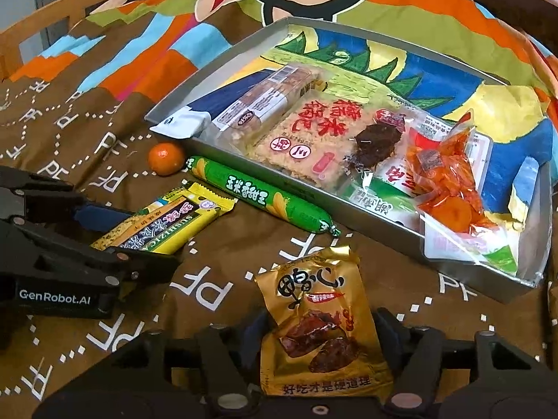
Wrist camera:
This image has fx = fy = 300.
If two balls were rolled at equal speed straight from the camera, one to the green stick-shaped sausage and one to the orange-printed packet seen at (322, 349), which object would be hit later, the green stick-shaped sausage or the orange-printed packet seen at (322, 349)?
The green stick-shaped sausage
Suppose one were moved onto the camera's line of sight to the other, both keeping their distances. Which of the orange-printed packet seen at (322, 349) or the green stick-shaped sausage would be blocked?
The green stick-shaped sausage
